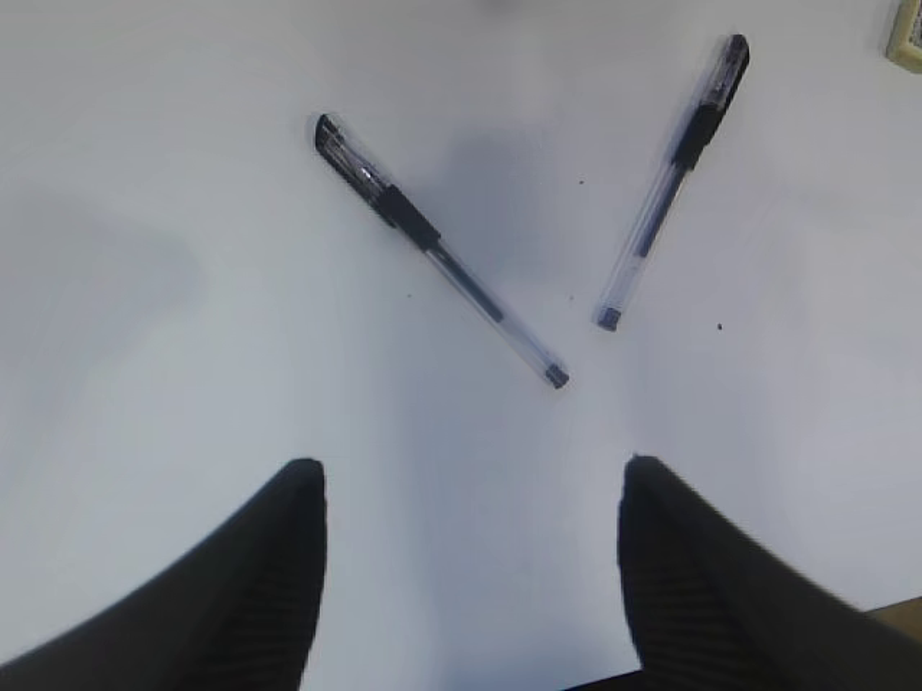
Operator: how far forward along the tool axis is the pen located at (702, 125) relative to the finger tips
Use inches. Format: JSON
Robot: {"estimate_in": 9.1}
Operator: Say the move that gets the fingers lined up with the pen located at (702, 125). Use inches. Format: JSON Positive means right and up.
Robot: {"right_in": 4.1, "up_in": 1.6}
